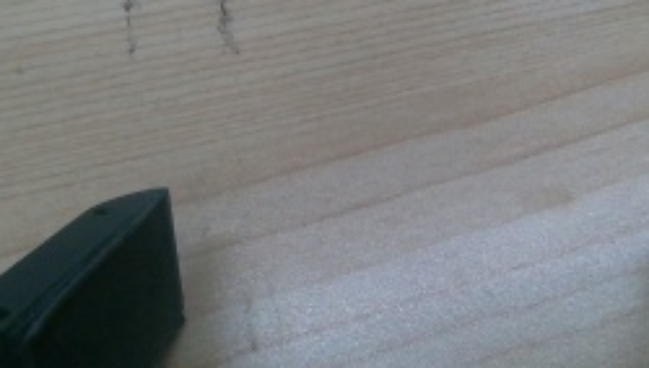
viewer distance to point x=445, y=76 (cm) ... 11.8
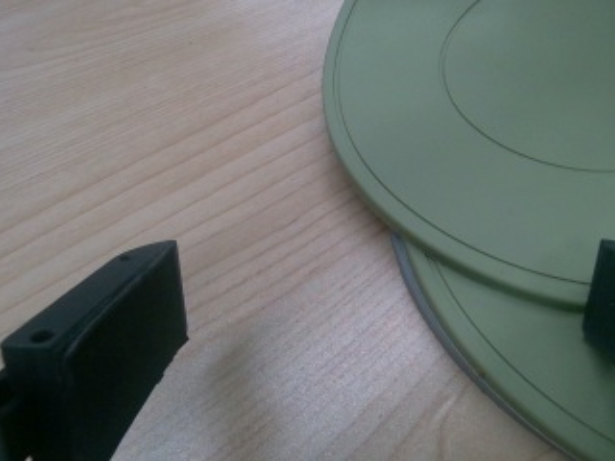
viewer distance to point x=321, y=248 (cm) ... 12.8
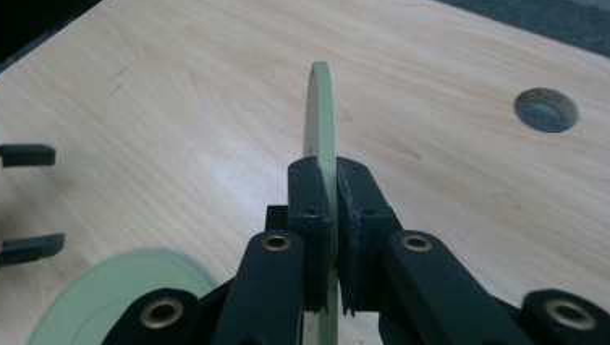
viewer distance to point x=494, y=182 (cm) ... 28.7
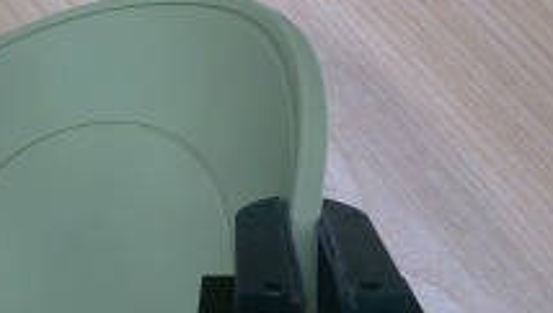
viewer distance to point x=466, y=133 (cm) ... 16.2
